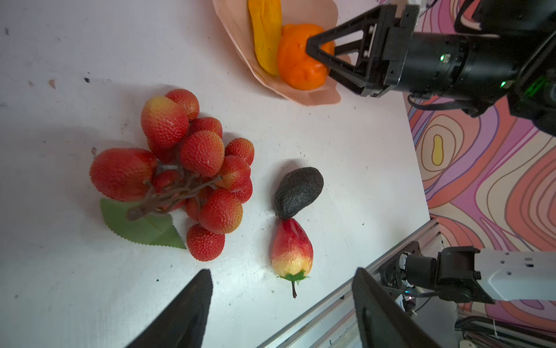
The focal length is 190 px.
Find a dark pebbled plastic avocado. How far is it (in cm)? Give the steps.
Location: (302, 184)
Opposite edges: (285, 175), (307, 205)
Size in the image = sqrt((307 - 285)**2 + (205 - 175)**2) = 37 px
True size ~ 5.1 cm
Distance = focal length * true size / size in the image = 190 * 5.1 / 37 = 26.2 cm
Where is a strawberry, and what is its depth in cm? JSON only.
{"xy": [122, 168], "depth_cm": 13.5}
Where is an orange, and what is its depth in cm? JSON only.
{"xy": [304, 73], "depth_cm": 28.1}
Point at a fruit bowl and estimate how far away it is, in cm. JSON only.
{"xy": [317, 12], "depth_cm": 35.5}
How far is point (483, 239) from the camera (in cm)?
57.6
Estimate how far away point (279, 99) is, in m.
0.328
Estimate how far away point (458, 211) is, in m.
0.617
